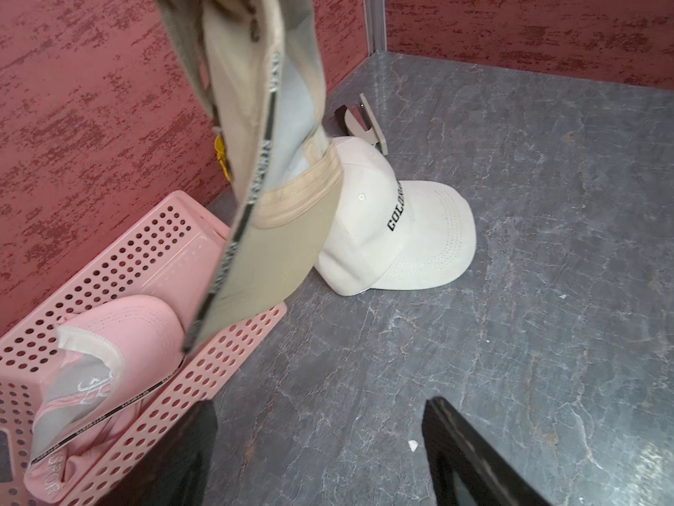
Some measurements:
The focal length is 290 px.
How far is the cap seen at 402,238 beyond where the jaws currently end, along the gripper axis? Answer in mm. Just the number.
266
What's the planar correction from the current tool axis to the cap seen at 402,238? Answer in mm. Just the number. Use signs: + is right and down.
+105, +61
